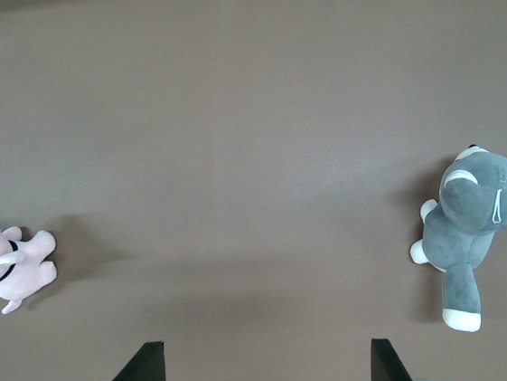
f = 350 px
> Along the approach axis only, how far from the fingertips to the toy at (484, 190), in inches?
roughly 11.9in
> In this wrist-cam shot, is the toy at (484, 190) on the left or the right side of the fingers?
right
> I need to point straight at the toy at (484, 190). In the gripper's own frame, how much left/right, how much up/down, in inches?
10.6in right, then 2.4in up
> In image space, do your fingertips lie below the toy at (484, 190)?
yes
